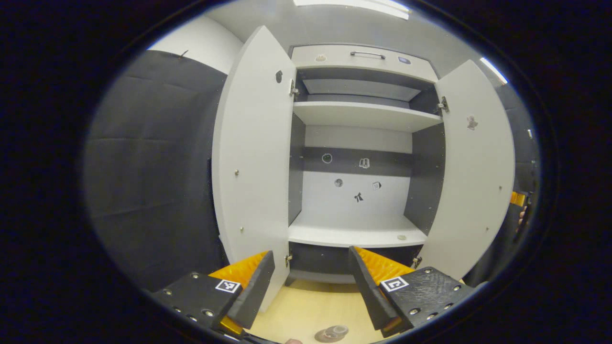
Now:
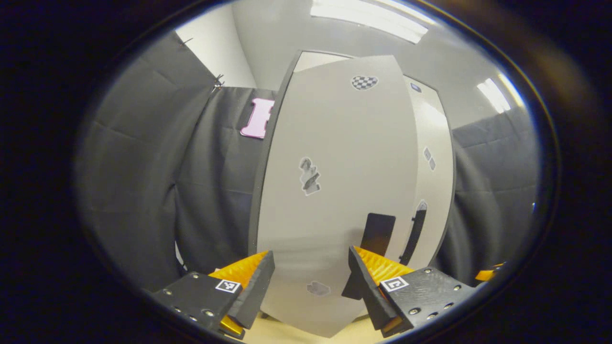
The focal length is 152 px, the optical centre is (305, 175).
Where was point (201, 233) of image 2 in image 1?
hidden
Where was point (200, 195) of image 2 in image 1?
hidden
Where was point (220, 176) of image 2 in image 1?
hidden
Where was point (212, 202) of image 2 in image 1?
hidden
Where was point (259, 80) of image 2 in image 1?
hidden
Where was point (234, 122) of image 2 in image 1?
hidden
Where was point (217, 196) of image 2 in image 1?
hidden
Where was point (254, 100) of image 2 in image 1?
hidden
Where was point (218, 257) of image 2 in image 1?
hidden
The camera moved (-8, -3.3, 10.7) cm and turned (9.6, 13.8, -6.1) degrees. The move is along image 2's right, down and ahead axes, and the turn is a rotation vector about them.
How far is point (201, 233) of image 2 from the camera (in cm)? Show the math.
Same point in image 1: hidden, so can't triangulate
Depth: about 66.6 cm
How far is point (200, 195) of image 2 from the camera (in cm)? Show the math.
Same point in image 1: hidden, so can't triangulate
Depth: about 70.3 cm
